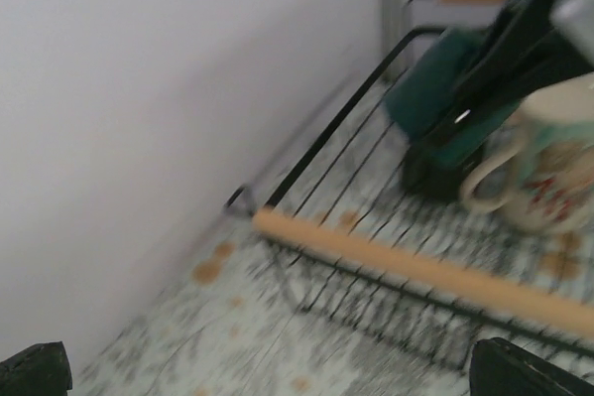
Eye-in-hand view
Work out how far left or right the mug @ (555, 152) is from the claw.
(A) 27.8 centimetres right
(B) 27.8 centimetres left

(A)

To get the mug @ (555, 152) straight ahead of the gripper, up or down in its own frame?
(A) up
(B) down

(B)

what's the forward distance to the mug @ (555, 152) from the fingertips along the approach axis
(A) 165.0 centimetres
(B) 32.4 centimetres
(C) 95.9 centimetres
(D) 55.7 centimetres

(B)

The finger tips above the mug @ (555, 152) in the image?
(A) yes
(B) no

(B)

